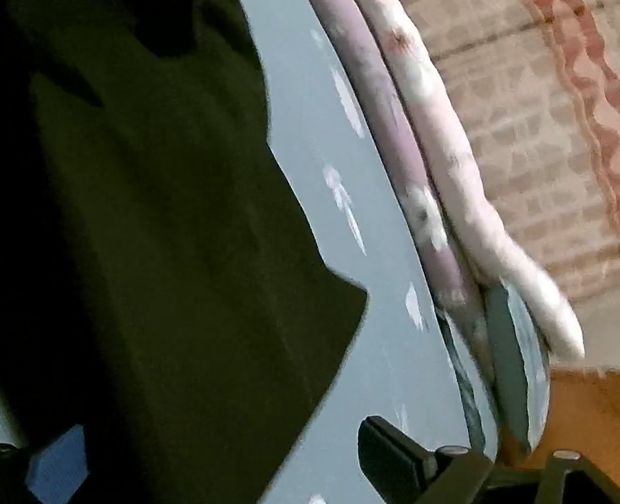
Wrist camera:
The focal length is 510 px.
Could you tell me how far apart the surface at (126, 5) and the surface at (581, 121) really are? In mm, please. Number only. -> 2736
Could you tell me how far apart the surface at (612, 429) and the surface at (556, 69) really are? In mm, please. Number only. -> 1867
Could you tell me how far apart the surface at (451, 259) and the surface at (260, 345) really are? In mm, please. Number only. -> 997
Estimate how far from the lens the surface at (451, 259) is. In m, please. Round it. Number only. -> 1.17
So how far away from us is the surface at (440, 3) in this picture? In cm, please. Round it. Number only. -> 246
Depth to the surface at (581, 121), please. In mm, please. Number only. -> 2341
